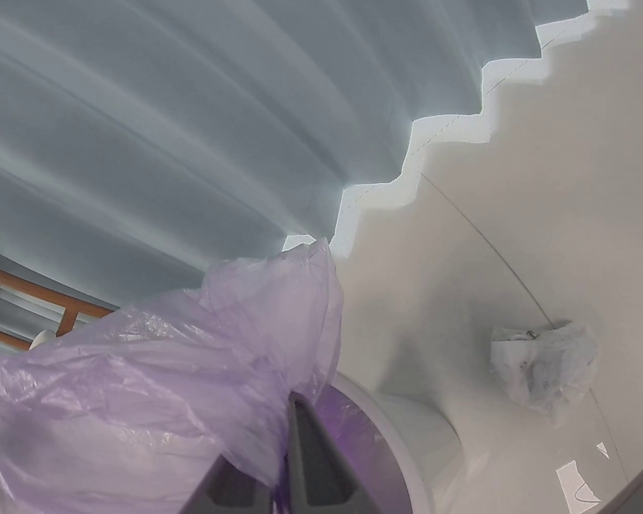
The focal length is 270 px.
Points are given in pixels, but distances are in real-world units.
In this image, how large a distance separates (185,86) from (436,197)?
42.5 centimetres

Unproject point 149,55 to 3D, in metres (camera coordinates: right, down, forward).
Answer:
(-0.213, -0.266, 0.256)

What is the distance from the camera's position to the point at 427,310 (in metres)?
0.388

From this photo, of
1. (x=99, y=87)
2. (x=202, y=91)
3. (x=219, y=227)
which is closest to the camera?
(x=99, y=87)

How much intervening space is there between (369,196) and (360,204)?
0.023m

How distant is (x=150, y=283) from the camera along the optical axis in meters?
0.510

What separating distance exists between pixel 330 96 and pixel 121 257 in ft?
1.618

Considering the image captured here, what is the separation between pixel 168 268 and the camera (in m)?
0.542

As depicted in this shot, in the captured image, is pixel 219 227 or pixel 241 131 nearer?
pixel 241 131

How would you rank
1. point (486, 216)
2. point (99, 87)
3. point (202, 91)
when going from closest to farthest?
point (99, 87)
point (202, 91)
point (486, 216)

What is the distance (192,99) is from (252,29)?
12.0 cm

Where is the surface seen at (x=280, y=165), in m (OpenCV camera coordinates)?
(-0.063, -0.146, 0.416)

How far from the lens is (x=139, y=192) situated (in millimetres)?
386

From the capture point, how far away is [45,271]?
0.343 metres

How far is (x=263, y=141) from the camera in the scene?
389mm

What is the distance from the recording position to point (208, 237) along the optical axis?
0.485 meters

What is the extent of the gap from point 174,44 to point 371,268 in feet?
1.536

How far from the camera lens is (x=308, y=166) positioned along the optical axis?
454 mm

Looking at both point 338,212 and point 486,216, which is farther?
point 338,212

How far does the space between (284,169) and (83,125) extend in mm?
340

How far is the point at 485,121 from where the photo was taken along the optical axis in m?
0.427

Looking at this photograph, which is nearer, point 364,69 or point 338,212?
point 364,69

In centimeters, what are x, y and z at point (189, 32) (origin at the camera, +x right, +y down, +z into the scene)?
(-17.0, -31.1, 27.6)
